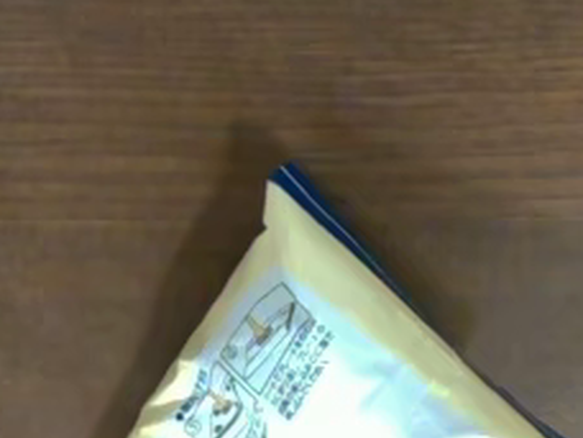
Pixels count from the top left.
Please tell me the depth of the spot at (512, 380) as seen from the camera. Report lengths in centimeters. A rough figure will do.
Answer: 28cm
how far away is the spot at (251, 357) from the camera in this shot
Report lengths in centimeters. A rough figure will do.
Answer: 25cm
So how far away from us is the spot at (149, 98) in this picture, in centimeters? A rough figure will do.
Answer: 28cm
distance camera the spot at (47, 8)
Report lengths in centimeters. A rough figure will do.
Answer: 28cm
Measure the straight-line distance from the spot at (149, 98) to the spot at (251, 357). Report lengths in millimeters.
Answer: 93mm
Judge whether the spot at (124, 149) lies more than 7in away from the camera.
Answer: yep
